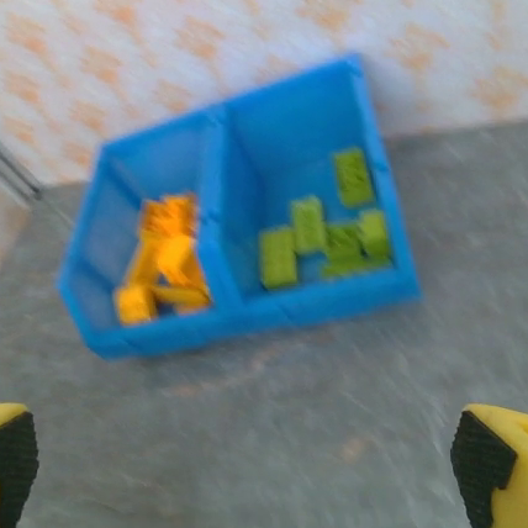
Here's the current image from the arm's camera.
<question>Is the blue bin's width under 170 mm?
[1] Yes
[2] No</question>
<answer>[2]</answer>
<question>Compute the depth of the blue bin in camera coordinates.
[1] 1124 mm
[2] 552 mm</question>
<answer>[2]</answer>
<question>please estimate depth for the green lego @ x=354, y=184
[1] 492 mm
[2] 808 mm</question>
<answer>[1]</answer>
